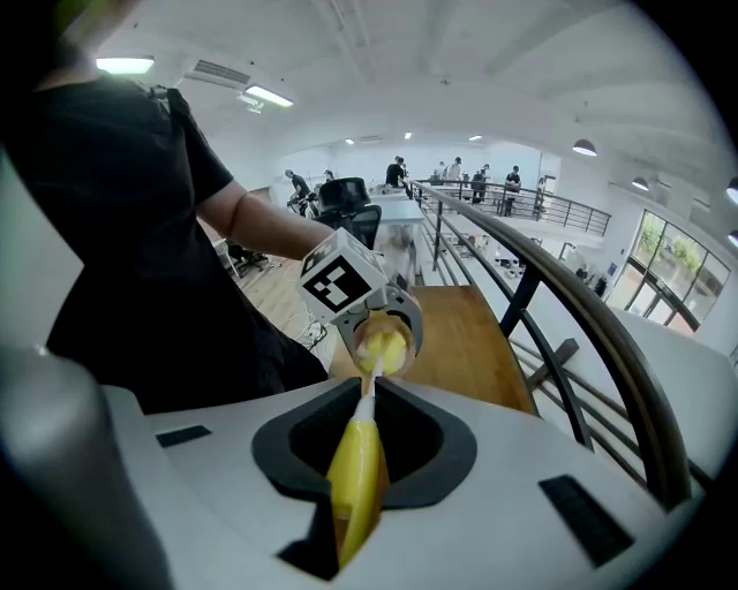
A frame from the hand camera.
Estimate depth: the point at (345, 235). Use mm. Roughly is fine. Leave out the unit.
179
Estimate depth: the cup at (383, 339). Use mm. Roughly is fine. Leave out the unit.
220
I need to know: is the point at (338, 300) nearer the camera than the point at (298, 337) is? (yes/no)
Yes
